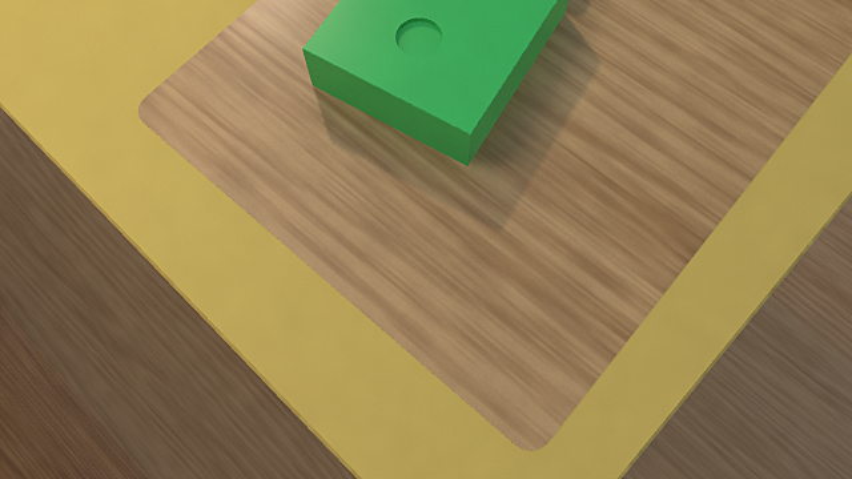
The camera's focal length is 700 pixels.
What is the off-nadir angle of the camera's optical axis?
21°
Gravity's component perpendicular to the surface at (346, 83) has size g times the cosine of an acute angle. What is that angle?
90°
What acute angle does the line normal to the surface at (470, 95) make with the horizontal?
90°
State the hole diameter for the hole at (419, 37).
0.03m
